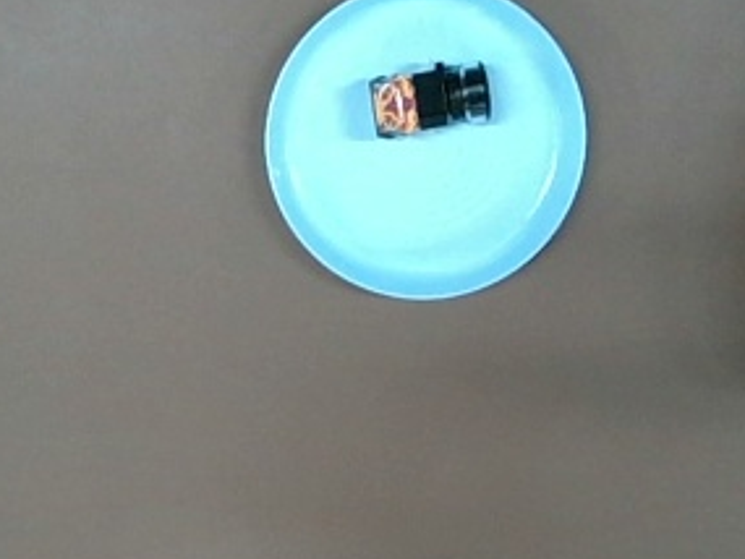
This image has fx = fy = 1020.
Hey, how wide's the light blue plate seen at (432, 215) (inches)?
7.3 inches.
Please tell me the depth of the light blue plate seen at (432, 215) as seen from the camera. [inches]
24.0 inches.
